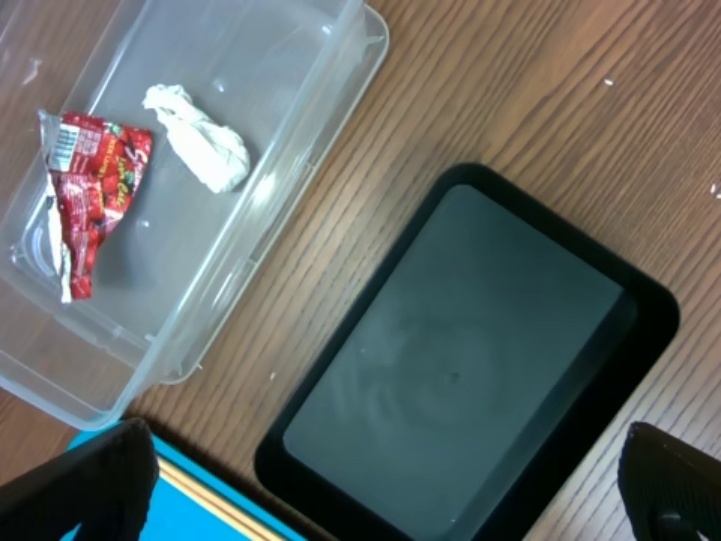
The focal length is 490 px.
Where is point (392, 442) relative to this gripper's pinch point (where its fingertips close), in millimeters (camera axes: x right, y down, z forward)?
(21, 97, 278)

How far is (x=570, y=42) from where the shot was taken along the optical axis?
0.338 m

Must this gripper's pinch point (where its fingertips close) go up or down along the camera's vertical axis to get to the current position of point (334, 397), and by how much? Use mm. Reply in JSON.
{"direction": "down", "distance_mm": 63}

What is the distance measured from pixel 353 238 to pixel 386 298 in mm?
52

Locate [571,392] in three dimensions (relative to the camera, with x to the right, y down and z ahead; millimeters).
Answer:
(157, 91, 354)

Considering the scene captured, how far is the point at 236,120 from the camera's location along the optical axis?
37.2 centimetres

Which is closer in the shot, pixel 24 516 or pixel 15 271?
pixel 24 516

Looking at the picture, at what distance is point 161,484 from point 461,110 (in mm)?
376

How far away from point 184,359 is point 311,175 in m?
0.175

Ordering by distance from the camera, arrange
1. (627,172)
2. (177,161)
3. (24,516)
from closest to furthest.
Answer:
(24,516), (627,172), (177,161)

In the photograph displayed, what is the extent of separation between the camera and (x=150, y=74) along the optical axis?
379mm

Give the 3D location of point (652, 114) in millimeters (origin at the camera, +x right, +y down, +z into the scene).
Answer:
(208, -111, 334)

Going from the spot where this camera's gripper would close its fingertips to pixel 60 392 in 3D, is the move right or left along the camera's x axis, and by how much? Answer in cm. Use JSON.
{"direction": "left", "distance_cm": 18.6}

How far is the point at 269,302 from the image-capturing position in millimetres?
380

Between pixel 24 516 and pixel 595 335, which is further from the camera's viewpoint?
pixel 595 335

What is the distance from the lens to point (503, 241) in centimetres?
35.3

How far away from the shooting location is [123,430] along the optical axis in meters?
0.089

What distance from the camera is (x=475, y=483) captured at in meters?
0.366

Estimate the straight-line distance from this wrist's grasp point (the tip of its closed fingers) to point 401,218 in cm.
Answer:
27.9

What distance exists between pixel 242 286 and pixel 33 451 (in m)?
0.230

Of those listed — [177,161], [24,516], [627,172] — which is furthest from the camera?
[177,161]

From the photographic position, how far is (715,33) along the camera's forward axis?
1.068ft

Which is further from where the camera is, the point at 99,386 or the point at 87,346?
the point at 87,346

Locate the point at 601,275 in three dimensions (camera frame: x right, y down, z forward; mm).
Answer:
(176, 4, 346)

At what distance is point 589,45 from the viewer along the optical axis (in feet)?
1.105

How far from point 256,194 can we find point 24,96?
19.2cm

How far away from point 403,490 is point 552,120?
29.8 centimetres
